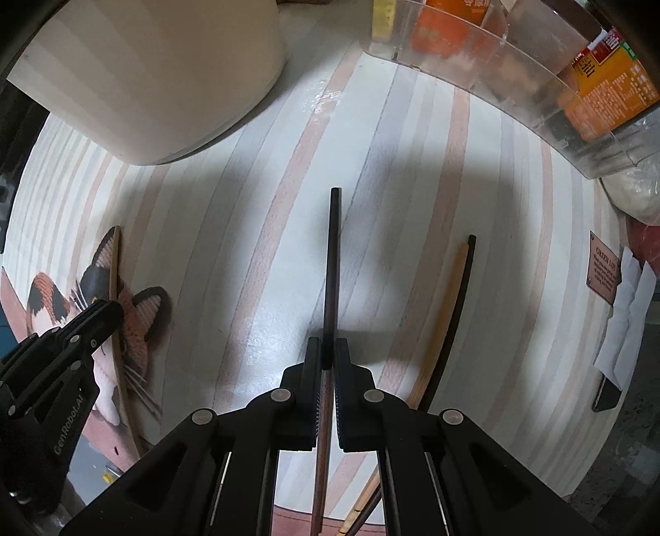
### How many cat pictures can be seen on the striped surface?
Just one

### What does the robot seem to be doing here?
It seems to be gripping a thin dark stick, like a chopstick, above a striped surface.

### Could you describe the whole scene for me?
A black gripper holds a slim dark stick over a pale surface with pink and grey stripes, with more thin sticks nearby. A large pale cylindrical object stands at the top left, and a clear plastic organiser with orange packages sits at the top right. Part of a cat picture shows on the left, beside another black gripper-like device.

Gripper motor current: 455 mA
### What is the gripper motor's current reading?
455 mA

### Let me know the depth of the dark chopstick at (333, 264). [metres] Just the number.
0.122

